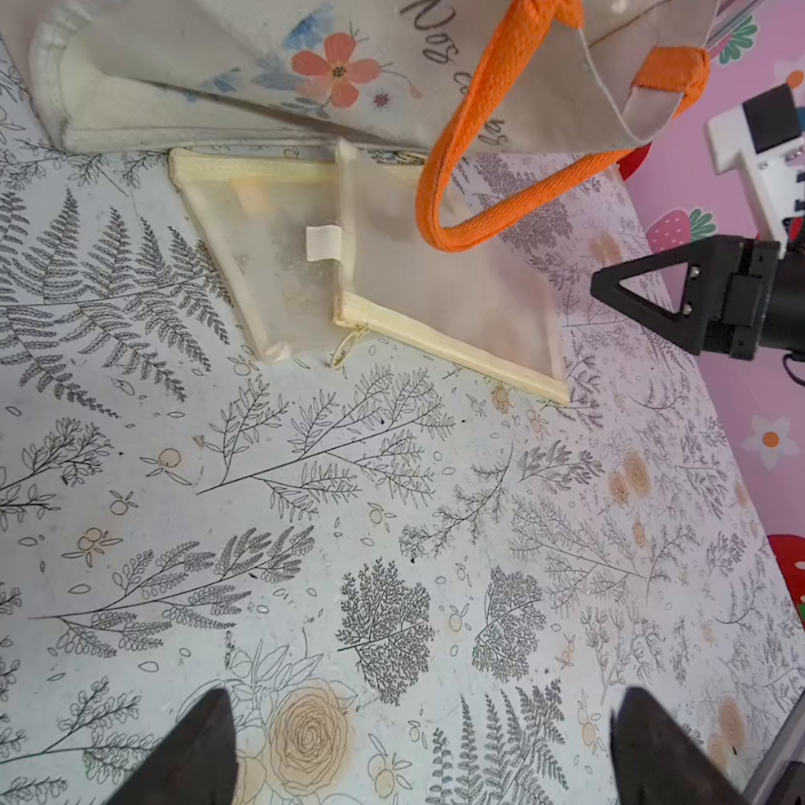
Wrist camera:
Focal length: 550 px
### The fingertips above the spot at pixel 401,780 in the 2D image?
Yes.

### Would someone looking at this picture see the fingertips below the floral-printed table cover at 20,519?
Yes.

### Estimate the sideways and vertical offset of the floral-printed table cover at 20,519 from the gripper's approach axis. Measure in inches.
Shift 5.9 inches left and 1.5 inches down.

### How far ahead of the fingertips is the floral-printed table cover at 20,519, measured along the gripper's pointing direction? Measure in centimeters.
The floral-printed table cover at 20,519 is 9.6 centimeters ahead.

